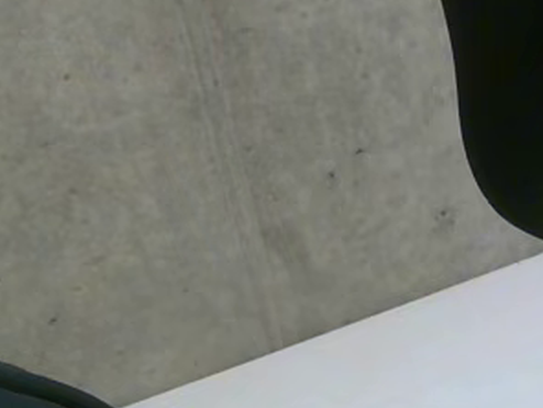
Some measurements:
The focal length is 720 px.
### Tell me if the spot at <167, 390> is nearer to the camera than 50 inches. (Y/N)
Y

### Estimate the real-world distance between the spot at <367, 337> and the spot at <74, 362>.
It comes to 11.1 inches.

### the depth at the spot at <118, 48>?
Its depth is about 26.3 inches.

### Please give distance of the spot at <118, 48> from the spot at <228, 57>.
I get 4.4 inches.

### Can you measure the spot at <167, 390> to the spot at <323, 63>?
The distance is about 14.2 inches.

